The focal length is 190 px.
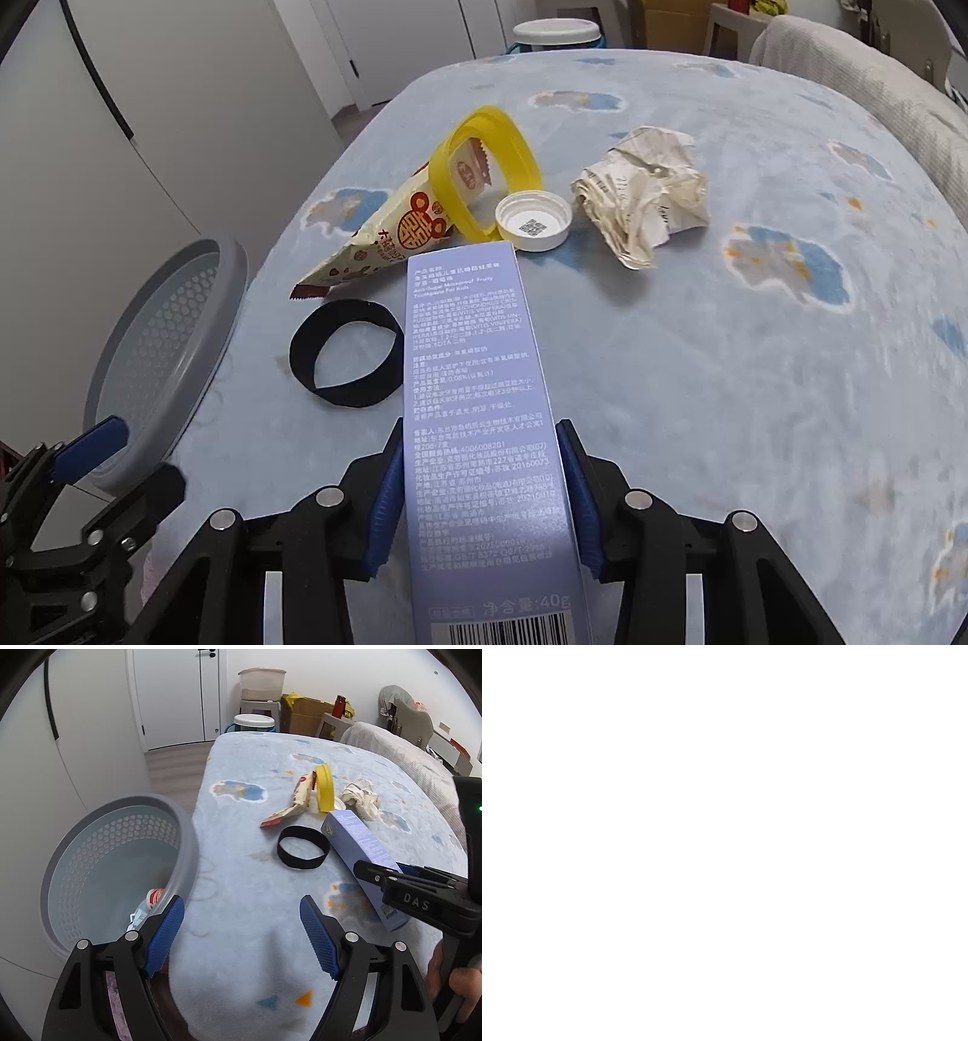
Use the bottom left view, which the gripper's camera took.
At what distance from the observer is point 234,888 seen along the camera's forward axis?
0.589 ft

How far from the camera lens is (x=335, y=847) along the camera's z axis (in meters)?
0.198

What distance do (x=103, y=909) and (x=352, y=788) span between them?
0.517 metres

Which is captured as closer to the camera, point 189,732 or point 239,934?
point 239,934

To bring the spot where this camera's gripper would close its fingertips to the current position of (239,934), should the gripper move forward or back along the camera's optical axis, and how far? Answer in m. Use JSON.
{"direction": "forward", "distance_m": 0.021}

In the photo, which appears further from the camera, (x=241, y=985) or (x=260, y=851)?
(x=260, y=851)

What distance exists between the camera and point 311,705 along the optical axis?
100.9 centimetres

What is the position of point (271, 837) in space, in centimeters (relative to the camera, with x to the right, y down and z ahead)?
(3.6, -2.1, 22.1)

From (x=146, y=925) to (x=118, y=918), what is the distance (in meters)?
0.358

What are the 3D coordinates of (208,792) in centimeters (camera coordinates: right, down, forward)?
(-5.2, -9.9, 27.8)

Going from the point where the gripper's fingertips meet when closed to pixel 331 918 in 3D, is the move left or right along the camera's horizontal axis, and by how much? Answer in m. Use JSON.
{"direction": "right", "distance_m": 0.048}

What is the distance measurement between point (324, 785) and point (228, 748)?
0.944ft

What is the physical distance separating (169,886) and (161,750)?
191.1cm

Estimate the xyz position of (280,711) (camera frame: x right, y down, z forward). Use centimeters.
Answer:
(32.1, -119.7, 118.2)

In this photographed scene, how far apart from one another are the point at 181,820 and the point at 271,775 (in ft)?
0.638

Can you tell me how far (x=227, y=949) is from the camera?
0.470 feet

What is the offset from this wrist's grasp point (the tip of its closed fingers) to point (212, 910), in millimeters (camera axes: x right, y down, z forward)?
(-27, 17, 35)

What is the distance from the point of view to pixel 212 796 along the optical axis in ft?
0.888

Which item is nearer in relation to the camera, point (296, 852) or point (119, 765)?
point (296, 852)

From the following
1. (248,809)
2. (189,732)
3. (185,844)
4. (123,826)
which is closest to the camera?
(185,844)

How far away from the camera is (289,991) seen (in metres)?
0.120

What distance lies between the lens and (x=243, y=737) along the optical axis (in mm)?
458

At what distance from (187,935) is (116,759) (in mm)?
764

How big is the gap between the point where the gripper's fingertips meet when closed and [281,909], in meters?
0.054

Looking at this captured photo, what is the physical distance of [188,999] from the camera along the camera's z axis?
114 millimetres

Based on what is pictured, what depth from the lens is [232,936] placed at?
151mm

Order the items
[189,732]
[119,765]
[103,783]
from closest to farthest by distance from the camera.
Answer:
[103,783], [119,765], [189,732]
